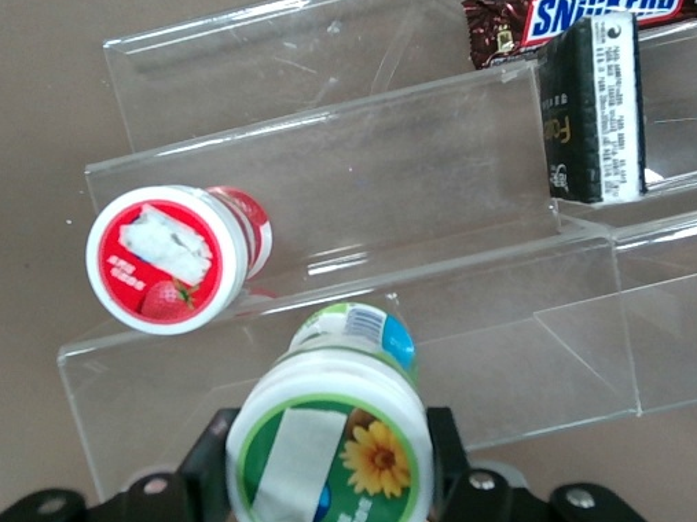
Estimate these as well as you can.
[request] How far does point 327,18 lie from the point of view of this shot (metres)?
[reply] 0.340 m
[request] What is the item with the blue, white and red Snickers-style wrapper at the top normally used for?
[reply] It is a chocolate bar meant to be eaten as a snack.
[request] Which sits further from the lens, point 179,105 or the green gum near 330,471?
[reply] point 179,105
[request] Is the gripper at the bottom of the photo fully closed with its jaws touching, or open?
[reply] Open, not fully closed
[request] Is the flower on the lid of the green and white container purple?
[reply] No, the flower is yellow.
